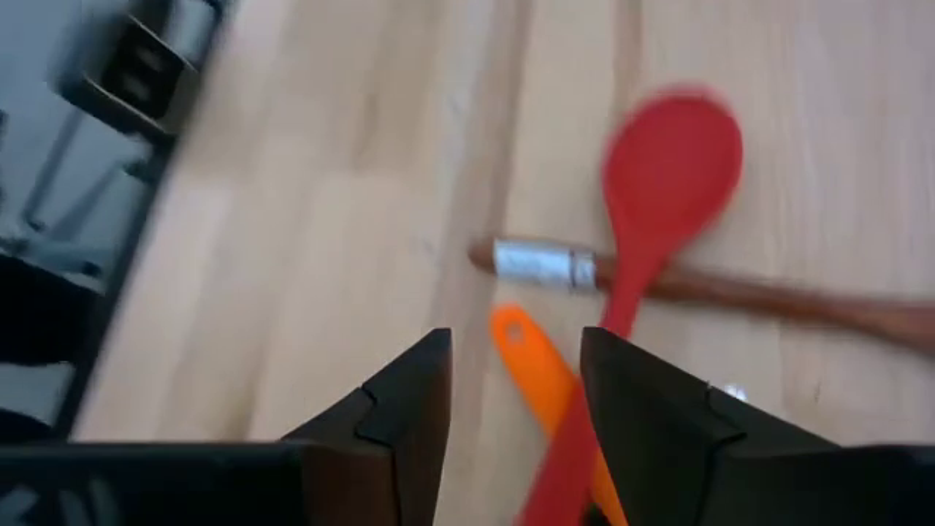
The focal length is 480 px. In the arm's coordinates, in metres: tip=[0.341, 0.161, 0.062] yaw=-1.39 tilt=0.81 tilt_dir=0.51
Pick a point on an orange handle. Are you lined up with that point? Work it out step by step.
Orange handle: pixel (541, 371)
Spot straight below the gripper: (553, 382)
Error right in the picture ~ -0.003 m
Error up in the picture ~ 0.004 m
Picture right, in the arm's axes = (cos(yaw), sin(yaw)) = (cos(-1.39), sin(-1.39)) = (0.180, -0.984)
Picture up, in the arm's axes = (-sin(yaw), cos(yaw)) = (0.984, 0.180)
Move = error right * picture right + error up * picture up = -0.003 * (0.180, -0.984) + 0.004 * (0.984, 0.180) = (0.003, 0.004) m
Target = tip + move = (0.341, 0.161) + (0.003, 0.004) = (0.344, 0.165) m
Length of the move = sqrt(0.003**2 + 0.004**2) = 0.005 m
Lined up (within 0.02 m)? 0.005 < 0.02, so yes
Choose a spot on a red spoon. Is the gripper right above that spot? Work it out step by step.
Red spoon: pixel (677, 151)
Spot straight below the gripper: (553, 382)
Error right in the picture ~ 0.049 m
Error up in the picture ~ 0.073 m
Picture right, in the arm's axes = (cos(yaw), sin(yaw)) = (cos(-1.39), sin(-1.39)) = (0.180, -0.984)
Picture up, in the arm's axes = (-sin(yaw), cos(yaw)) = (0.984, 0.180)
Move = error right * picture right + error up * picture up = 0.049 * (0.180, -0.984) + 0.073 * (0.984, 0.180) = (0.081, -0.035) m
Target = tip + move = (0.341, 0.161) + (0.081, -0.035) = (0.422, 0.126) m
Length of the move = sqrt(0.081**2 + (-0.035)**2) = 0.088 m
Lined up (within 0.02 m)? 0.088 >= 0.02, so no
